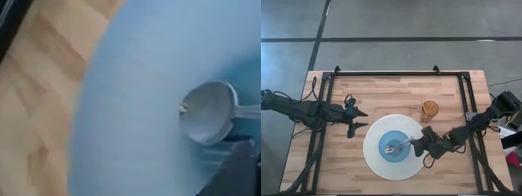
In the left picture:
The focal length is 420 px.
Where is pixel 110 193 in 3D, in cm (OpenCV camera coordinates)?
(-1.0, 5.3, 23.8)

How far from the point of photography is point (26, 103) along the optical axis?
0.485m

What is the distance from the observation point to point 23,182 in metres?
0.435

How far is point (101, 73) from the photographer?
0.261 metres

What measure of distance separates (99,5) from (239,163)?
355 millimetres

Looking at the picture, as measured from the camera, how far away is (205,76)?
0.841 feet

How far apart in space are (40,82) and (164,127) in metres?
0.243

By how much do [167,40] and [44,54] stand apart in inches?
10.19

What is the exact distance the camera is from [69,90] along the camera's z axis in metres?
0.417

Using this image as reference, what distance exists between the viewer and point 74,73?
1.375 feet

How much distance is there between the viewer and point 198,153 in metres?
0.246

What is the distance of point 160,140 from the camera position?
0.852ft

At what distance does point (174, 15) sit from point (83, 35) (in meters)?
0.195

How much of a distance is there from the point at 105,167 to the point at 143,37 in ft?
0.260

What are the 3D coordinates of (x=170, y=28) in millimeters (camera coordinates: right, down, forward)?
(24, -42, 252)

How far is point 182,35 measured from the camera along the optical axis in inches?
9.89

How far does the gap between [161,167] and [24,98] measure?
0.911 feet

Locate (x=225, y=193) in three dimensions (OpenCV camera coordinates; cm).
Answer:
(1.7, 1.7, 7.4)
